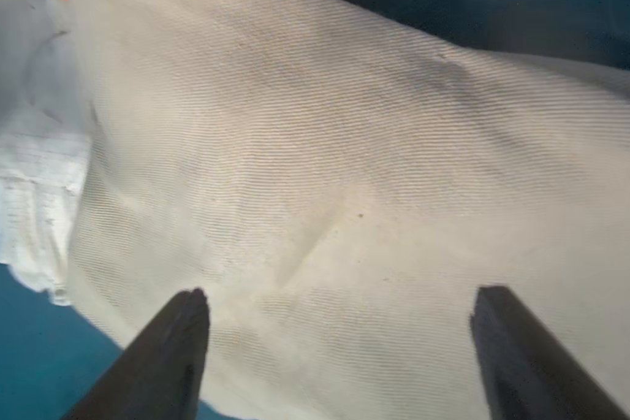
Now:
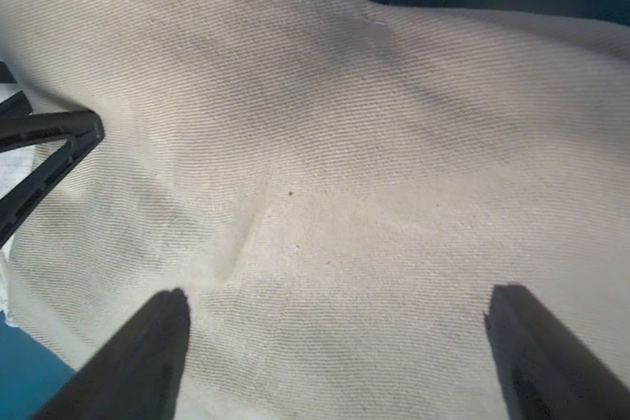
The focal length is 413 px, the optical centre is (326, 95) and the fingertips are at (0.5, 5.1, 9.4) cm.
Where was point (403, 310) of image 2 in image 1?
[456, 330]
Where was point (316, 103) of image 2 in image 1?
[394, 137]
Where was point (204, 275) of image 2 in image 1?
[263, 280]
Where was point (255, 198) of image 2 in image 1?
[325, 218]
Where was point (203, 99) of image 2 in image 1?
[285, 124]
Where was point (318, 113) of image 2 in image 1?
[395, 146]
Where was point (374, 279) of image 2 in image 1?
[429, 298]
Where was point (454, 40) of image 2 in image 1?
[531, 89]
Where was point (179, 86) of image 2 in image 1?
[262, 109]
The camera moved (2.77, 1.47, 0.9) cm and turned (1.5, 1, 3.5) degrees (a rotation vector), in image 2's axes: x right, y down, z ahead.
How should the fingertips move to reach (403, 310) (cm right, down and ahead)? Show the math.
Same point in image 1: (456, 330)
Lens distortion: small
Without the rotation = (456, 330) rotated by (-1.5, -1, -3.5) degrees = (465, 335)
Disparity in x = 465 − 403 = 62 px
Pixels from centre = 465 − 326 = 139 px
Depth = (focal length × move right − pixels from centre × move ahead) / disparity = (413 × 2.77 − 139 × 0.9) / 62 = (1144.01 − 125.1) / 62 = 1018.91 / 62 = 16.4 cm
Right of the camera ≈ 3.1 cm
Down from the camera ≈ 8.0 cm
Offset = (right, down, depth) − fingertips = (3.1, 8.0, 16.4) − (0.5, 5.1, 9.4) = (2.6, 2.9, 7.0) cm
Would the fingertips close on that exact spot? no
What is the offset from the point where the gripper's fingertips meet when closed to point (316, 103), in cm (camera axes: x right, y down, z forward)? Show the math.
Same point in image 1: (394, 137)
Lens distortion: small
Without the rotation = (394, 137) rotated by (-1.5, -1, -3.5) degrees = (390, 144)
Disparity in x = 390 − 316 = 74 px
Pixels from centre = 390 − 326 = 64 px
Depth = (focal length × move right − pixels from centre × move ahead) / disparity = (413 × 2.77 − 64 × 0.9) / 74 = (1144.01 − 57.6) / 74 = 1086.41 / 74 = 14.7 cm
Right of the camera = (x − centre x) × depth / focal length = (316 − 326) × 14.7 / 413 = -0.4 cm
Down from the camera = (y − centre y) × depth / focal length = (103 − 95) × 14.7 / 413 = 0.3 cm
Offset = (right, down, depth) − fingertips = (-0.4, 0.3, 14.7) − (0.5, 5.1, 9.4) = (-0.9, -4.8, 5.3) cm
Would the fingertips close on that exact spot? no
